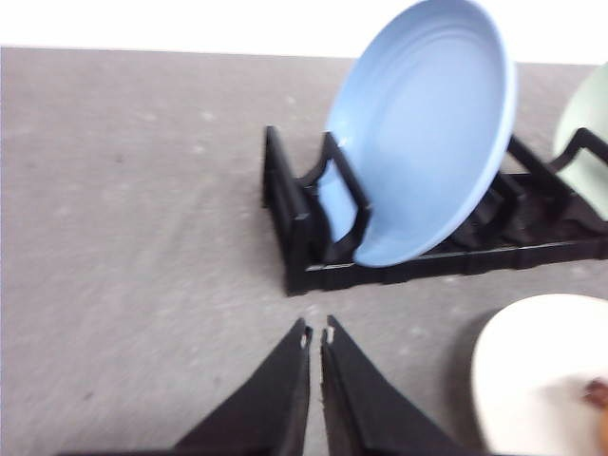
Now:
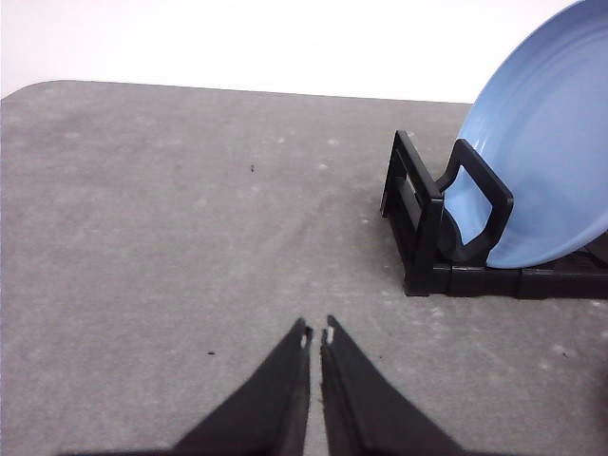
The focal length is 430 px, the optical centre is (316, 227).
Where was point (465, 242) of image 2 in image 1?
[335, 240]
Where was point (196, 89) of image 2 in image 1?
[44, 51]
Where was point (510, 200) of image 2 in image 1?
[369, 207]
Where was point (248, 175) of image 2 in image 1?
[115, 168]
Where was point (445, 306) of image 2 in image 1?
[321, 302]
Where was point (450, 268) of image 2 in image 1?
[322, 268]
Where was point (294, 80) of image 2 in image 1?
[161, 36]
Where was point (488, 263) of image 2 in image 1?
[355, 261]
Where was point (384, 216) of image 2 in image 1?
[264, 206]
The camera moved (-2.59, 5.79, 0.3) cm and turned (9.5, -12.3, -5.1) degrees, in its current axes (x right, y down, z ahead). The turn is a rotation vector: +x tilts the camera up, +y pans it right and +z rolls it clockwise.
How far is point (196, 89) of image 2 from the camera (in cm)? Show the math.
Match in image 1: (44, 51)
Lens distortion: small
With the camera's turn undone = (44, 51) rotated by (-9.5, 12.3, 5.1) degrees = (180, 126)
Disparity in y = 126 − 89 = 37 px
Pixels from centre = 126 − 227 = -101 px
Depth = (focal length × move down − pixels from centre × move ahead) ÷ disparity = (430 × 5.79 − (-101) × 0.3) ÷ 37 = (2489.7 − (-30.3)) ÷ 37 = 2520 ÷ 37 = 68.1 cm
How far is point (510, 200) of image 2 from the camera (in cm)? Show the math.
Match in image 1: (369, 207)
Lens distortion: small
With the camera's turn undone = (369, 207) rotated by (-9.5, 12.3, 5.1) degrees = (466, 289)
Disparity in y = 289 − 200 = 89 px
Pixels from centre = 289 − 227 = 62 px
Depth = (focal length × move down − pixels from centre × move ahead) ÷ disparity = (430 × 5.79 − 62 × 0.3) ÷ 89 = (2489.7 − 18.6) ÷ 89 = 2471.1 ÷ 89 = 27.8 cm
